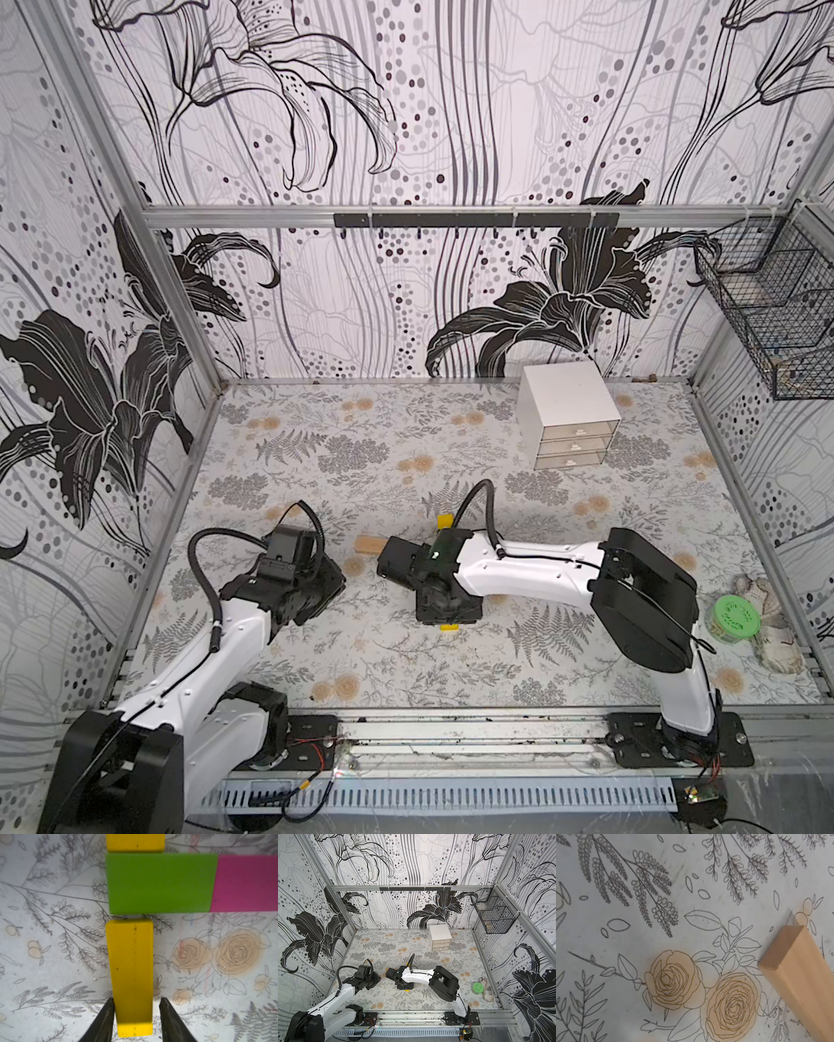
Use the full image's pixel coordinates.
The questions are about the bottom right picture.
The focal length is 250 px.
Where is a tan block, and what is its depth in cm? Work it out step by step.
Position in the image: (807, 986)
Opposite edges: (785, 1003), (833, 975)
Span in pixels = √((833 − 785)² + (1003 − 975)²) = 56 px
Real span ≈ 3.4 cm
Distance from the camera = focal length × real span ÷ span in pixels = 250 × 3.4 ÷ 56 = 15.2 cm
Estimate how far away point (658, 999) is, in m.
0.116
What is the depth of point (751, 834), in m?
0.122
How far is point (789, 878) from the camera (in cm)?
13.9
